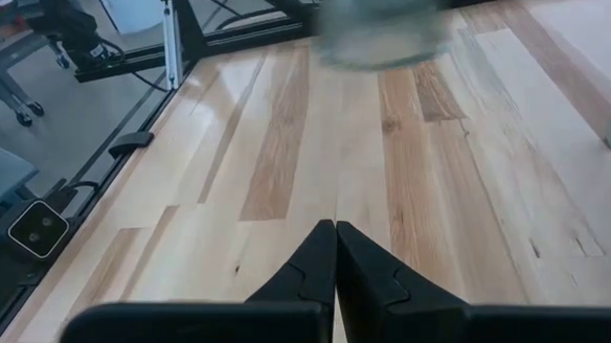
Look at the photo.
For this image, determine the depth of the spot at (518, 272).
About 21.6 centimeters

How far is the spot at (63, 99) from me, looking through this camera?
About 259.5 centimeters

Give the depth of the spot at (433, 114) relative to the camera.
About 35.4 centimeters

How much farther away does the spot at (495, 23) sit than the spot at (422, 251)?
About 22.5 centimeters

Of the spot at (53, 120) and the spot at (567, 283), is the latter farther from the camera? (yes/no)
No

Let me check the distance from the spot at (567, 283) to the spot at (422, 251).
About 8.5 centimeters

